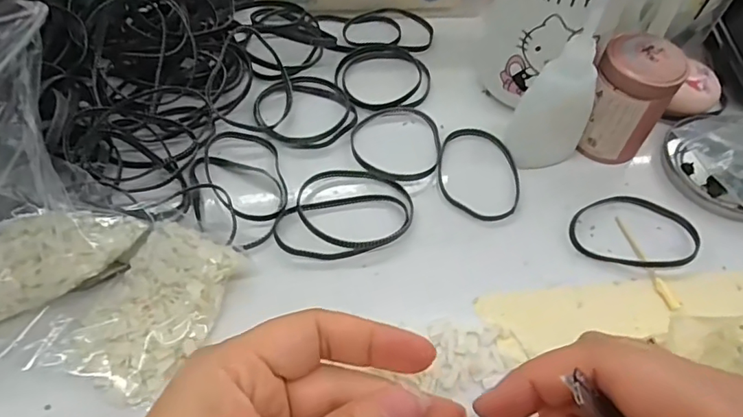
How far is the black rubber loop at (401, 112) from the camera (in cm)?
32.5
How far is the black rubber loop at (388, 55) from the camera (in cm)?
36.0
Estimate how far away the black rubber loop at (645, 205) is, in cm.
29.6
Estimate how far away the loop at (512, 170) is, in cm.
31.6
